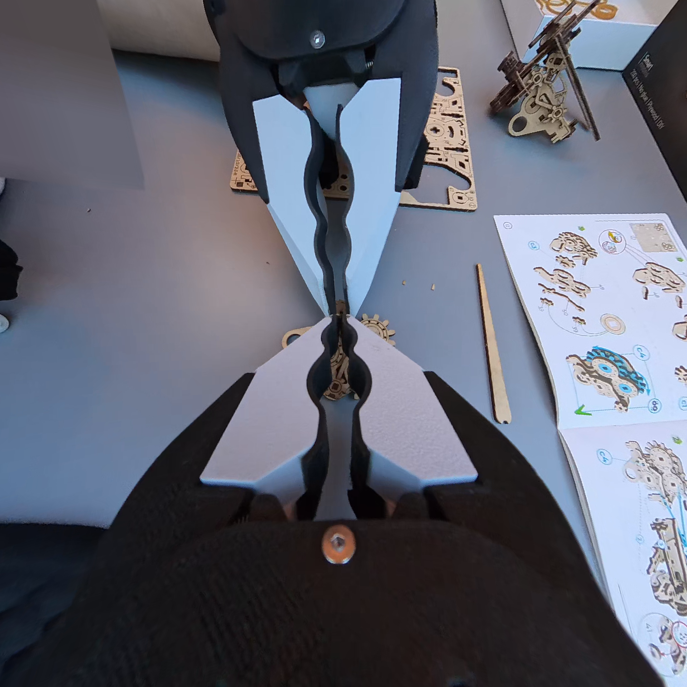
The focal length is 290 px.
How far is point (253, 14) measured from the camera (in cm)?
11.3

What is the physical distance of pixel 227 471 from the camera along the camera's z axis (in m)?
0.066

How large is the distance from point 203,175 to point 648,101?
0.389m

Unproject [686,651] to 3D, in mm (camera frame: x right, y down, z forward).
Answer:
(158, 142, 133)

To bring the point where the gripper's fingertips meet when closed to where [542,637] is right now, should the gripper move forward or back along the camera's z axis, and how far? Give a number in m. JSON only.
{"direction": "back", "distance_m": 0.113}

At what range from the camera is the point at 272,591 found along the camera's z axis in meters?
0.045

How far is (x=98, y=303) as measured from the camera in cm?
17.2

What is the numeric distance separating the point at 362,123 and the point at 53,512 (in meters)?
0.225

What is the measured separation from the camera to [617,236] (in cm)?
21.4

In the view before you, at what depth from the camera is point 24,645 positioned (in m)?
0.107

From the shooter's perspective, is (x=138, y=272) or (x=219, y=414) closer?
(x=219, y=414)

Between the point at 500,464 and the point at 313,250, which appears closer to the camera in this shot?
the point at 500,464

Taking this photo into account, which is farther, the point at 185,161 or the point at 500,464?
the point at 185,161

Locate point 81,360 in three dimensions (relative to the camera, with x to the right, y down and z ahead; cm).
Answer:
(-14.6, 1.0, 16.0)

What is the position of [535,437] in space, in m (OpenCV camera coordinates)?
(0.108, 0.053, 0.162)

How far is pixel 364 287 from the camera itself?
148 millimetres

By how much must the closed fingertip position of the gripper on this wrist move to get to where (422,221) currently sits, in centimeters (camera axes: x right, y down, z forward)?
(5.9, -7.5, 5.5)

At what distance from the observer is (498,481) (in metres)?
0.064

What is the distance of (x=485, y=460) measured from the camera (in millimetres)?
68

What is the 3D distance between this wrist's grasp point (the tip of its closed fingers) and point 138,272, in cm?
13.4

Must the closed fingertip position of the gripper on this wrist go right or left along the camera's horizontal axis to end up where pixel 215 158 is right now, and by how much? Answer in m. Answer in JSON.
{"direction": "left", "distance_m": 0.094}

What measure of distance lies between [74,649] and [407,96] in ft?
0.569

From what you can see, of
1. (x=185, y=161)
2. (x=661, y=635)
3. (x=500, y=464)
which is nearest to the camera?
(x=500, y=464)

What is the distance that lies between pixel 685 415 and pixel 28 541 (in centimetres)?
34.0

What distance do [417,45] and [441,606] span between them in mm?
168

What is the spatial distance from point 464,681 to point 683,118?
391mm

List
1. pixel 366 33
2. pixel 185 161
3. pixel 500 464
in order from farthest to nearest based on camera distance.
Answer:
pixel 185 161 → pixel 366 33 → pixel 500 464
